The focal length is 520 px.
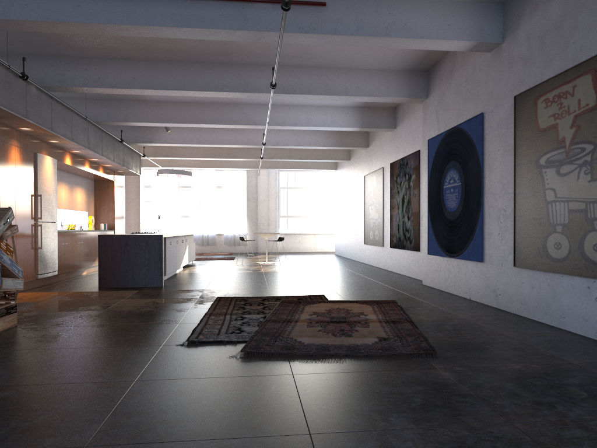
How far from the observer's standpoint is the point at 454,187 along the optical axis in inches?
327

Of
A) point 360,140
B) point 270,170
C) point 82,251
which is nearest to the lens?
point 82,251

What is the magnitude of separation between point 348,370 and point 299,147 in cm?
1206

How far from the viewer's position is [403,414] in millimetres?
2946

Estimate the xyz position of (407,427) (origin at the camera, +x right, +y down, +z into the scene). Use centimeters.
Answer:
(46, 102, 275)

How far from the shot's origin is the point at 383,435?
265cm

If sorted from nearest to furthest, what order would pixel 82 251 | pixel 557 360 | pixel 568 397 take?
pixel 568 397 < pixel 557 360 < pixel 82 251

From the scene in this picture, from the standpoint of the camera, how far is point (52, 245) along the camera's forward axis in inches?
390

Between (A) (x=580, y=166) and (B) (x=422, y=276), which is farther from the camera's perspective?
(B) (x=422, y=276)

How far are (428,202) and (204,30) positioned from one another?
506 cm

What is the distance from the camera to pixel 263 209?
23267 millimetres

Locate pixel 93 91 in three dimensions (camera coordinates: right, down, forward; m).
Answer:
(-3.96, -2.51, 9.00)

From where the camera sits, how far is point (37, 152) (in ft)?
30.7

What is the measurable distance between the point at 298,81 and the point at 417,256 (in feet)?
14.3

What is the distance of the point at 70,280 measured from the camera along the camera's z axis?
34.9 ft

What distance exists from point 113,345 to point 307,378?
6.80 feet

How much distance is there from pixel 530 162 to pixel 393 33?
7.64ft

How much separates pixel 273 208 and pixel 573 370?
2013 cm

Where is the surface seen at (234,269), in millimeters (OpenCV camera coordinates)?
(-2285, 897, 13656)

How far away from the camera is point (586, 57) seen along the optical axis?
16.6 feet

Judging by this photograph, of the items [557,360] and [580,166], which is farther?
[580,166]

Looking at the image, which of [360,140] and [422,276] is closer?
[422,276]

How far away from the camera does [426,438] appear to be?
8.54ft
